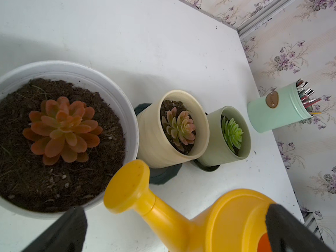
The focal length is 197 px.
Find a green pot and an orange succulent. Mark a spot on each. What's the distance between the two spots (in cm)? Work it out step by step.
Green pot: pixel (229, 132), depth ≈ 38.2 cm
Orange succulent: pixel (63, 129), depth ≈ 17.4 cm
Difference across the image ≈ 20.5 cm
Depth difference = 38.2 - 17.4 = 20.8 cm
Straight-line distance = sqrt(difference across the image^2 + depth difference^2) = sqrt(20.5^2 + 20.8^2) = 29.2 cm
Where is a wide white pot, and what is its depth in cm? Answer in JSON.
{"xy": [52, 65], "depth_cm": 18.7}
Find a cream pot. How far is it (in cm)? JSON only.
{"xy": [153, 138], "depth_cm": 27.4}
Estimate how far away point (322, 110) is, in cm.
69.6
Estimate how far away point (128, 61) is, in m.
0.40
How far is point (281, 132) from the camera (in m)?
0.79
